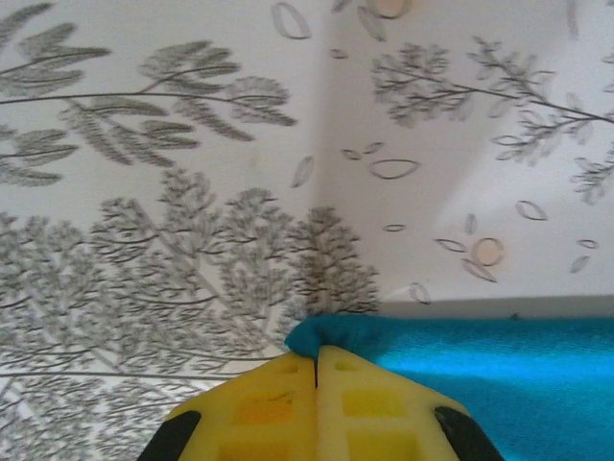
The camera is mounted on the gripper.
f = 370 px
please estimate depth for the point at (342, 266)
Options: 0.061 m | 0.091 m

0.091 m

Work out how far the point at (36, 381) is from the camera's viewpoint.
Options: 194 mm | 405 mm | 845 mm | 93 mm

93 mm

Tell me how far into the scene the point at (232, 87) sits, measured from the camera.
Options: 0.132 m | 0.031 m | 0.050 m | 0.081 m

0.081 m

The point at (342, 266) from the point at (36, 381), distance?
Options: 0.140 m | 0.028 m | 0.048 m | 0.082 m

0.082 m

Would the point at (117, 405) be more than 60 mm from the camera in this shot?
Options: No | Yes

Yes

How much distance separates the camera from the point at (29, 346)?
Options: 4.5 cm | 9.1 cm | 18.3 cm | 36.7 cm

9.1 cm

